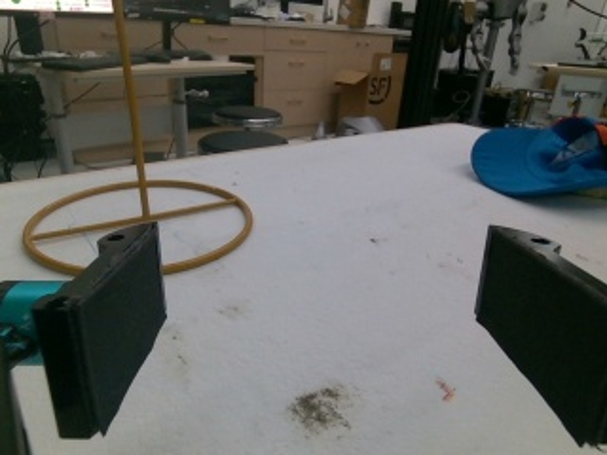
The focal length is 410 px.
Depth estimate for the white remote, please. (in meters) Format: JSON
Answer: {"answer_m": null}
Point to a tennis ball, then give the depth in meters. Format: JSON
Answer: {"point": null, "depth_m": null}
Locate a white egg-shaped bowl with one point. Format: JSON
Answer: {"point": null}
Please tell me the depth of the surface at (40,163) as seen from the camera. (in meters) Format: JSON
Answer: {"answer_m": 2.36}
